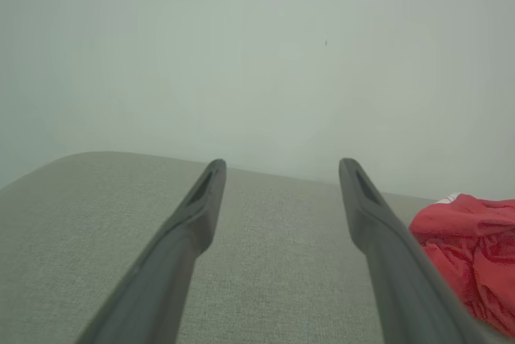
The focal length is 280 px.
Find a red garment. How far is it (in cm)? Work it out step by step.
Pixel: (481, 236)
Endpoints: (470, 195), (504, 333)
Size in the image = √((504 − 470)² + (333 − 195)²) = 142 px
Real size ≈ 14.7 cm
Distance = focal length × real size / size in the image = 280 × 14.7 / 142 = 29.0 cm
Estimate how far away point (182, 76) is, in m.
0.595
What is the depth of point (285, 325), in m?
0.233
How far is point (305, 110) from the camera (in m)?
0.626
